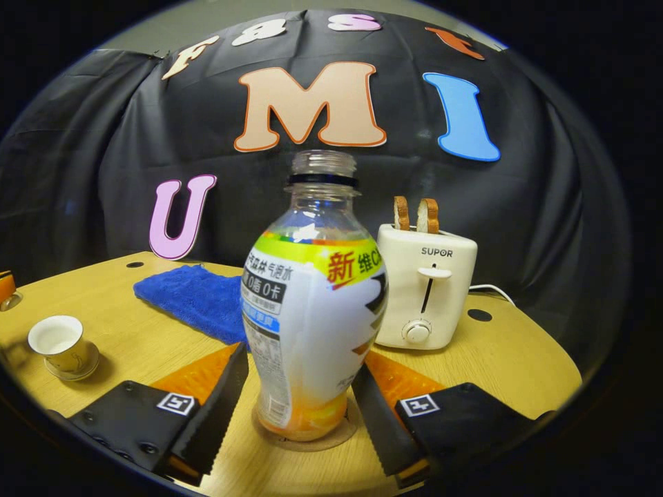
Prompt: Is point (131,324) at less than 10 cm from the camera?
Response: No

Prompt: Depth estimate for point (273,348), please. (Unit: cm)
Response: 8.2 cm

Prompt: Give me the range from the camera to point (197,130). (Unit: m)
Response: 0.571 m

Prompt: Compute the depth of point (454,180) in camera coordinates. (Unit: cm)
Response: 51.9 cm

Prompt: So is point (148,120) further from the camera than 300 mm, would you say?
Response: Yes

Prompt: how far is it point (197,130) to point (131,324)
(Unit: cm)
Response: 71.9 cm

